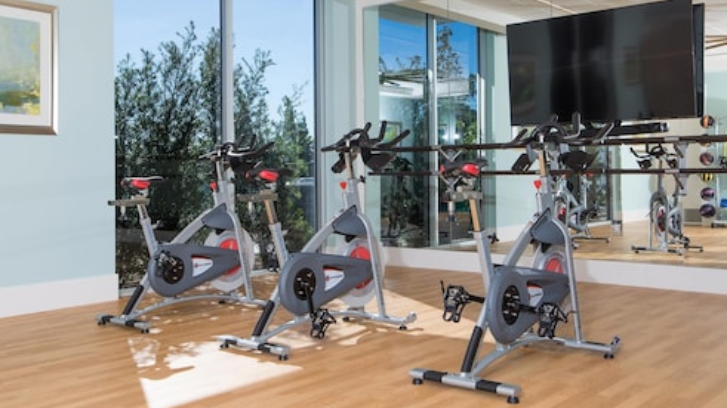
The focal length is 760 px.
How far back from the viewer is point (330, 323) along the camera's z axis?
412 cm

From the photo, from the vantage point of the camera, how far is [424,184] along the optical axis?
24.2 feet

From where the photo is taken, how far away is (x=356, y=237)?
450 cm

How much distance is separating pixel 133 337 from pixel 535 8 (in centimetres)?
422

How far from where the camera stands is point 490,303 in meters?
3.21

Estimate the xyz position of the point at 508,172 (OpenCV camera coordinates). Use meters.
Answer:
(1.19, -0.26, 6.20)

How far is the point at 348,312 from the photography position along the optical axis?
4579 mm

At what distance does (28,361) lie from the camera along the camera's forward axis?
372 cm

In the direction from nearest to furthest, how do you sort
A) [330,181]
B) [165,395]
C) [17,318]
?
[165,395]
[17,318]
[330,181]

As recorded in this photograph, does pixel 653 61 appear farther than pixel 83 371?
Yes

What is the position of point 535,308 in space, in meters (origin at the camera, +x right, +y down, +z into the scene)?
(0.79, 0.48, 3.47)

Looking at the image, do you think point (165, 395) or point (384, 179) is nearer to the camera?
point (165, 395)

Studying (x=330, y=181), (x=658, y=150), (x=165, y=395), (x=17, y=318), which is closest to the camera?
(x=165, y=395)

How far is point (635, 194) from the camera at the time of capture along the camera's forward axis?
669cm

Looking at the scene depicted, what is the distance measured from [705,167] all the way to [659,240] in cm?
76

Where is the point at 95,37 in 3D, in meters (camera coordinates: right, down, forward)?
(-1.91, -1.19, 5.40)

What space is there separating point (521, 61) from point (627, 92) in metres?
0.97

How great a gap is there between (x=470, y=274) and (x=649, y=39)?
8.21 feet

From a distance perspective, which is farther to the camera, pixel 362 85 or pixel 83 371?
pixel 362 85

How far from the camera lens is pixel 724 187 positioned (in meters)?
5.96

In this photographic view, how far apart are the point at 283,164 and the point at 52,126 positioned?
7.53 feet

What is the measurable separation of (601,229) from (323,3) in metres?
3.36

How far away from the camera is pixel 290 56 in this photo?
700 cm
